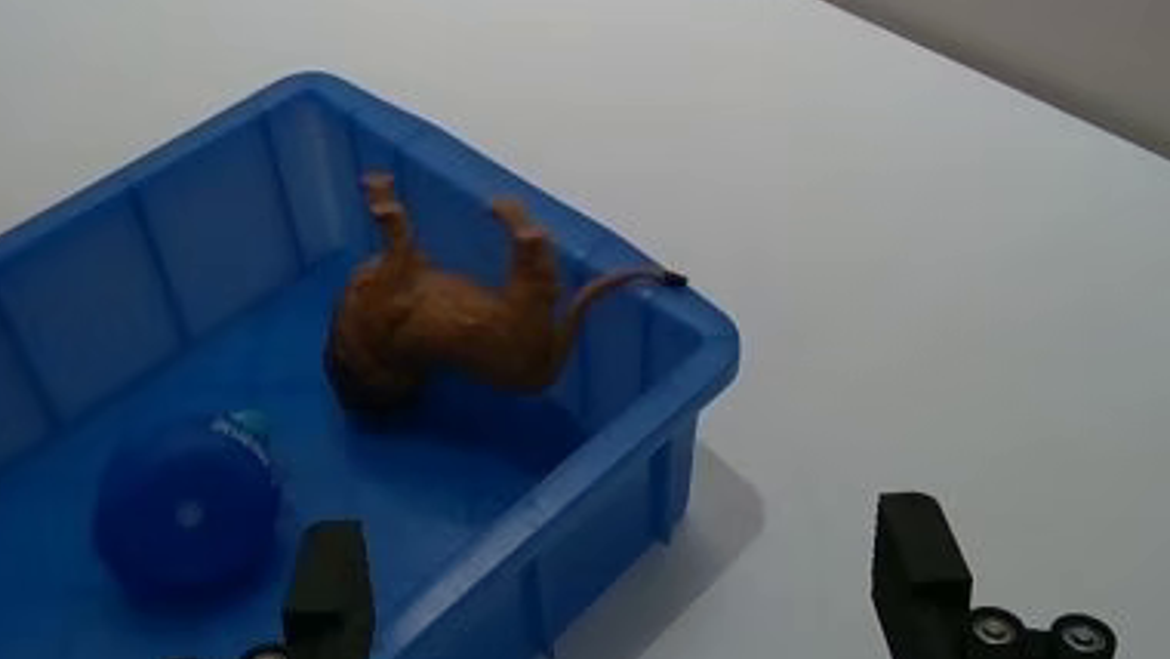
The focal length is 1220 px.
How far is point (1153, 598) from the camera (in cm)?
32.2
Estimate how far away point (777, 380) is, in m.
0.381
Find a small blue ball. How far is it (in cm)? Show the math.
Location: (183, 521)
Endpoints: (94, 541), (275, 480)
Size in pixels = √((275 − 94)² + (541 − 480)²) = 191 px
Actual size ≈ 4.7 cm
Distance = focal length × actual size ÷ size in pixels = 1220 × 4.7 ÷ 191 = 30.0 cm
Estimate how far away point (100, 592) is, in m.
0.326
